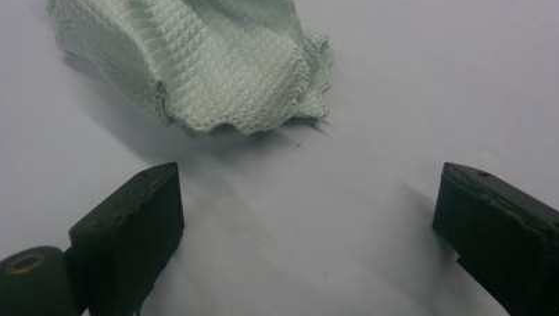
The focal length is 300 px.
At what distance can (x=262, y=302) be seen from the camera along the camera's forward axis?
89 mm

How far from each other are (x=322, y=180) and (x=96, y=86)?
0.104 meters

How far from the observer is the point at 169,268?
94 millimetres

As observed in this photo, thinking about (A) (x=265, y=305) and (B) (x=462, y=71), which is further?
(B) (x=462, y=71)

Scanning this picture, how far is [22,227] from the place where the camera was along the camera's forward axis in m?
0.100

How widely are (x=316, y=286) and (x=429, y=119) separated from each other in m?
0.078

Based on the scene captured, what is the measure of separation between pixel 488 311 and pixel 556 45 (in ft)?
0.426

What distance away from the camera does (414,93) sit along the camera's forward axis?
12.6cm

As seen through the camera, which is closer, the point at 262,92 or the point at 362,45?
the point at 262,92

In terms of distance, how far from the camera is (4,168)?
0.111 meters

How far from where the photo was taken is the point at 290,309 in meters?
0.088

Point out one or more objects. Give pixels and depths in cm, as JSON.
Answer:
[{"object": "crumpled pale-green waffle-weave cloth", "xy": [199, 57], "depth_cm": 10.1}]

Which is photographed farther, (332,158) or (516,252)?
(332,158)

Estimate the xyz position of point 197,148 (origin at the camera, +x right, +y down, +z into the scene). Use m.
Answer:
(-0.031, -0.003, 0.114)

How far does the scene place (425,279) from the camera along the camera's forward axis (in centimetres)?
9.2

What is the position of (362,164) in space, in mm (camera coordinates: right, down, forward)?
(31, 2, 111)

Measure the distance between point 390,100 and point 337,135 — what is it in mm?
29

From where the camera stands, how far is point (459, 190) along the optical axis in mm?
75
